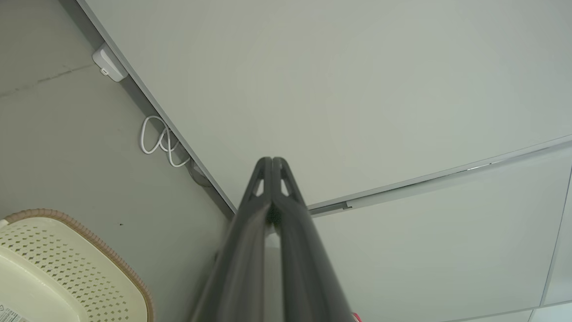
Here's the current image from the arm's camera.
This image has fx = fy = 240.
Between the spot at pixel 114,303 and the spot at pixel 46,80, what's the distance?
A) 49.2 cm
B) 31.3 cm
A
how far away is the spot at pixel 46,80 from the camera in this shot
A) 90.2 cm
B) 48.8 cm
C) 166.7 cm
B
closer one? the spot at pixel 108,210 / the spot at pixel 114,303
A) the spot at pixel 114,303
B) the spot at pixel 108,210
A
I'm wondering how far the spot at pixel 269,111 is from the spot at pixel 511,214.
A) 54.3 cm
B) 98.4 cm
B
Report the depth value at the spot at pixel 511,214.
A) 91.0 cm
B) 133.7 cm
A
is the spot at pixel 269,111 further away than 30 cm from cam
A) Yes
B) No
A
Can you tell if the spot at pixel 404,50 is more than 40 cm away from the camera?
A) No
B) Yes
B
